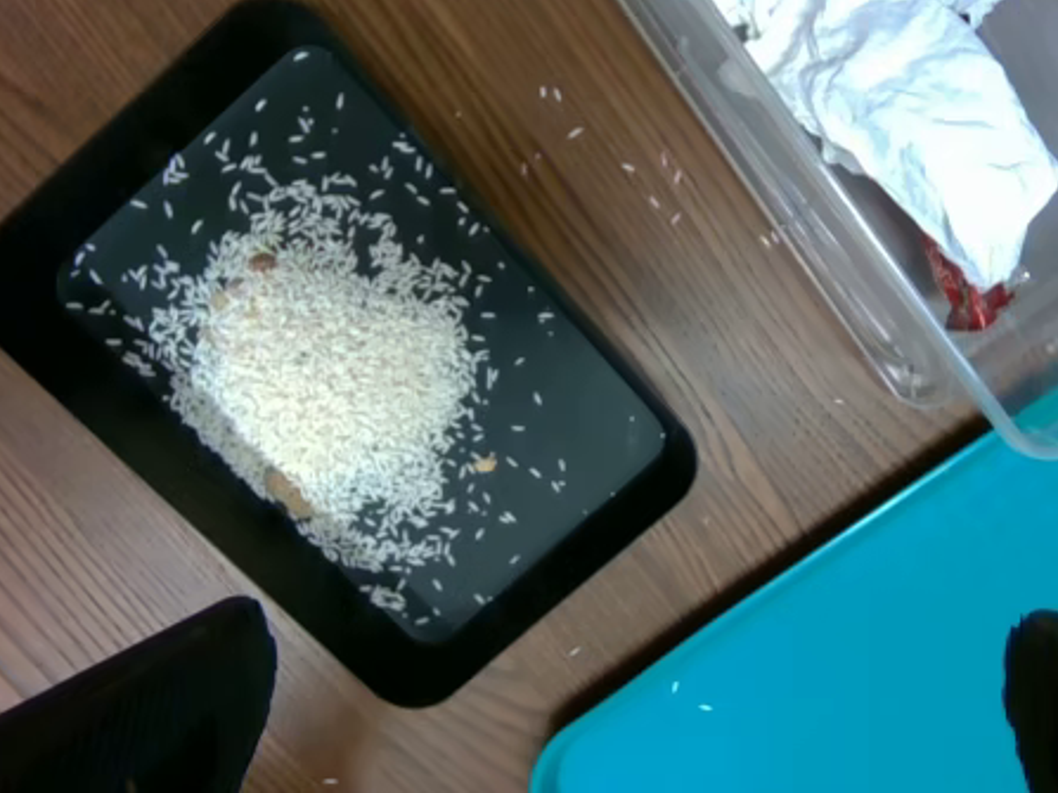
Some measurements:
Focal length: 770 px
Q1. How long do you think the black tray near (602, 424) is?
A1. 28.4 centimetres.

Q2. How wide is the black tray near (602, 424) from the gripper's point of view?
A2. 18.8 centimetres.

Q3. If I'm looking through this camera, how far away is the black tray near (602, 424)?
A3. 37.2 centimetres.

